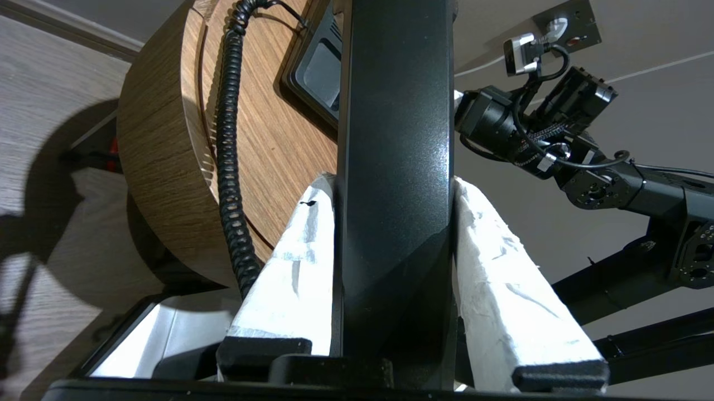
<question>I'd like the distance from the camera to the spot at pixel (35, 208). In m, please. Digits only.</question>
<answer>0.649</answer>
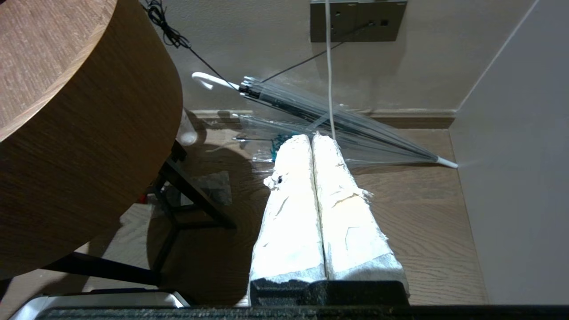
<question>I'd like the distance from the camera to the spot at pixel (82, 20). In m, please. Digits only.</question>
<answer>0.266</answer>
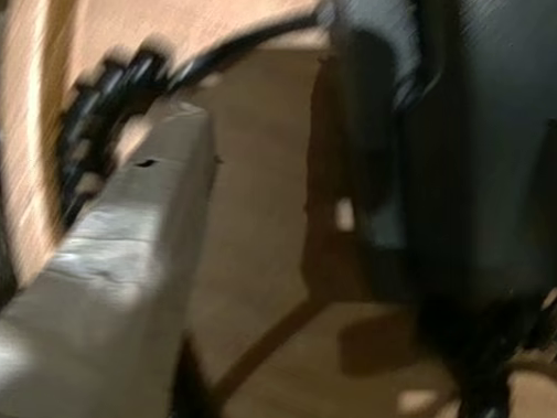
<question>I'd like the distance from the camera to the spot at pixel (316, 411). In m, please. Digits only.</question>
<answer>0.237</answer>
